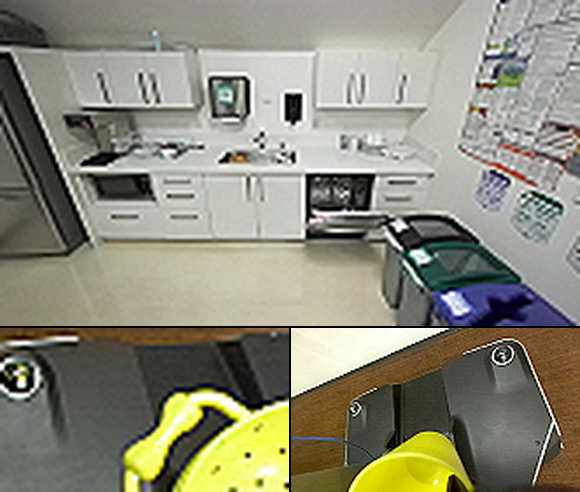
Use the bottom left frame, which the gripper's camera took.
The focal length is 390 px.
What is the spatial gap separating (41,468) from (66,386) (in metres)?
0.114

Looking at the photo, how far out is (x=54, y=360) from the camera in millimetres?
506

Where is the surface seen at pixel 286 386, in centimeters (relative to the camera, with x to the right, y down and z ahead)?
(22.3, -3.8, 65.6)

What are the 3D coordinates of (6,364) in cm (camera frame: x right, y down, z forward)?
(-17.0, -5.6, 46.4)

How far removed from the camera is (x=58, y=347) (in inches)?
20.34

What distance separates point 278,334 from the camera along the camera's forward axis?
2.302 feet

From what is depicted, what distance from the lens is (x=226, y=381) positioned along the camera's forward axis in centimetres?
66.6

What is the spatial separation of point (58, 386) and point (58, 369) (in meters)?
0.025

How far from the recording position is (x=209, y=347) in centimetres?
69.9

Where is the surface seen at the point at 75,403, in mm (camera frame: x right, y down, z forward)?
(-89, -8, 494)

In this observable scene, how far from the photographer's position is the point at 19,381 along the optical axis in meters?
0.464

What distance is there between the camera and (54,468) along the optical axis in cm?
45.1

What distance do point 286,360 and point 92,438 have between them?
375 millimetres

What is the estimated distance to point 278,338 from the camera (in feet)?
2.287

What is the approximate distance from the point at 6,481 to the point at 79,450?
3.69 inches

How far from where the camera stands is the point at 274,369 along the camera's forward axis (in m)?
0.661
